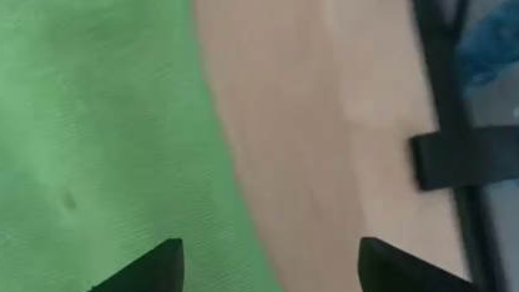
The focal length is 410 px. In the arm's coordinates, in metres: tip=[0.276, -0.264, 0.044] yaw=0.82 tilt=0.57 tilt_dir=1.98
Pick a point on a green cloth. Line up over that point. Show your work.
Green cloth: pixel (31, 159)
Going straight down, the gripper lands at: (231, 259)
Offset right in the image ≈ -0.075 m
Offset up in the image ≈ 0.037 m
Image right, in the arm's axes = (cos(yaw), sin(yaw)) = (cos(0.82), sin(0.82)) = (0.682, 0.731)
Image up, in the arm's axes = (-sin(yaw), cos(yaw)) = (-0.731, 0.682)
Move = offset right × image right + offset up × image up = -0.075 × (0.682, 0.731) + 0.037 × (-0.731, 0.682) = (-0.078, -0.030) m
Target = tip + move = (0.276, -0.264) + (-0.078, -0.030) = (0.198, -0.294) m
Distance to move = √((-0.078)² + (-0.030)²) = 0.084 m
Lined up before the move (within 0.02 m)? 0.084 ≥ 0.02, so no
